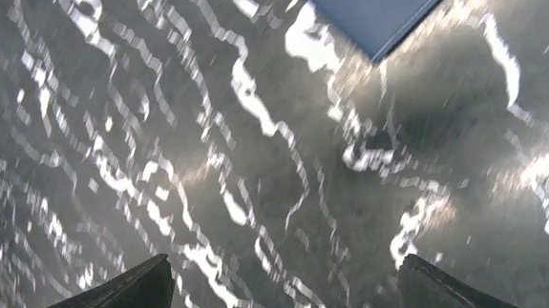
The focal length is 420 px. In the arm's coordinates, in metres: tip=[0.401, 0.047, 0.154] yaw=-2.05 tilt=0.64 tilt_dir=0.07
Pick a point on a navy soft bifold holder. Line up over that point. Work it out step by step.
Navy soft bifold holder: at (373, 6)
Spot straight below the gripper: (359, 172)
Offset right in the image: about 0.004 m
Offset up in the image: about 0.099 m
Image right, in the arm's axes = (cos(yaw), sin(yaw)) = (cos(-2.05), sin(-2.05)) = (-0.461, -0.887)
Image up, in the arm's axes = (-sin(yaw), cos(yaw)) = (0.887, -0.461)
Move = offset right * image right + offset up * image up = 0.004 * (-0.461, -0.887) + 0.099 * (0.887, -0.461) = (0.086, -0.049) m
Goal = tip + move = (0.401, 0.047) + (0.086, -0.049) = (0.487, -0.002) m
Distance to move = sqrt(0.086^2 + (-0.049)^2) = 0.099 m
Lined up before the move (within 0.02 m)? 0.099 >= 0.02, so no
